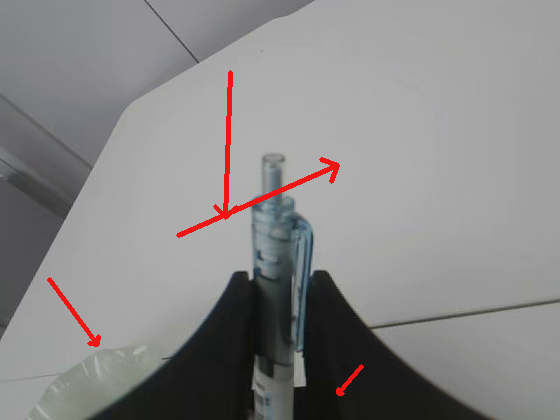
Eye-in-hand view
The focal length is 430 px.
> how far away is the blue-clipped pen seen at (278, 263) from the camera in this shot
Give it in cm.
about 10.4 cm
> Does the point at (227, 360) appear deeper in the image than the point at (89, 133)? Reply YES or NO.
NO
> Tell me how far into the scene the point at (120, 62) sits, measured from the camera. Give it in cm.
about 94.7 cm
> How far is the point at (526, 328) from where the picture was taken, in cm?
about 25.0 cm
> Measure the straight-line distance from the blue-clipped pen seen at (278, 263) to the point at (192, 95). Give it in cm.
about 73.5 cm
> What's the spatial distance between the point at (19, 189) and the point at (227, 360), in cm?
about 142.5 cm
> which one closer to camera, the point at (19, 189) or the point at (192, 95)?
the point at (192, 95)
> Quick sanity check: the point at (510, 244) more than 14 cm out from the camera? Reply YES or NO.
YES
